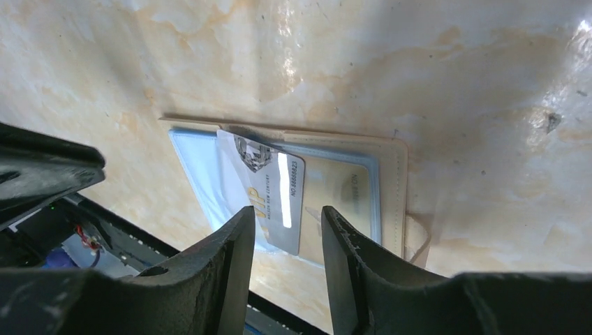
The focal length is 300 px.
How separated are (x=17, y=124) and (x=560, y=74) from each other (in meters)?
0.528

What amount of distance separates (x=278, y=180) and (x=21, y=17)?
229 mm

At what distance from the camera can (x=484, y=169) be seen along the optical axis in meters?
0.114

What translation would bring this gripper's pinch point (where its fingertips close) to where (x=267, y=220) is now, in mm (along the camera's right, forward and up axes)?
(-15, 48, -13)

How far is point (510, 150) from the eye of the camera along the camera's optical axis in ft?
0.346

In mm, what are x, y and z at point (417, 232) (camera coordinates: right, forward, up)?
(60, 150, -32)

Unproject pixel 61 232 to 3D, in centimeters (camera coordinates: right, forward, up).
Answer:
(-38.3, 48.6, -10.2)

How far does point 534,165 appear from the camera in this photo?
0.343 feet

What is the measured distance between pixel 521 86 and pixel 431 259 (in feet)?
0.315

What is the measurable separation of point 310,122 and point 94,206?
44.3cm

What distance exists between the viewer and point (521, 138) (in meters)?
0.102

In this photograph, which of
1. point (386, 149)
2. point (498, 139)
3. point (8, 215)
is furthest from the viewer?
point (8, 215)

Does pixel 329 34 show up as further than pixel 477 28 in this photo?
Yes

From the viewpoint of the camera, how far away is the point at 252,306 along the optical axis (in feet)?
1.116

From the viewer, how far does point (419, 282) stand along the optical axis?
2.49 inches

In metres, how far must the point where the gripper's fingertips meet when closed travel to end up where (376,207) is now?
0.044

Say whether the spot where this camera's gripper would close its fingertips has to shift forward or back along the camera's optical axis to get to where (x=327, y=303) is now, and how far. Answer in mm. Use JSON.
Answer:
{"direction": "forward", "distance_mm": 95}

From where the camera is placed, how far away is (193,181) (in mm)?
211

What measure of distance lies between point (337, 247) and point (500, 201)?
7.2 centimetres

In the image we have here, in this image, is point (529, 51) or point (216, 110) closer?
point (529, 51)

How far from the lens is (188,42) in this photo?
0.152 meters

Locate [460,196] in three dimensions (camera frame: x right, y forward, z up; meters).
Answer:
(0.069, 0.126, -0.011)

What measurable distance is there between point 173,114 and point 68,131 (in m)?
0.190

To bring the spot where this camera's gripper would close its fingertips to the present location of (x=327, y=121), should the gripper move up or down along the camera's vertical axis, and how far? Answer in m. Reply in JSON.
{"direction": "up", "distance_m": 0.043}

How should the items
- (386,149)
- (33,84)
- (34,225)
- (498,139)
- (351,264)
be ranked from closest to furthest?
(351,264) < (498,139) < (386,149) < (33,84) < (34,225)

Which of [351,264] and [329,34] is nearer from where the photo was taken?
[351,264]

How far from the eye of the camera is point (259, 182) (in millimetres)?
179
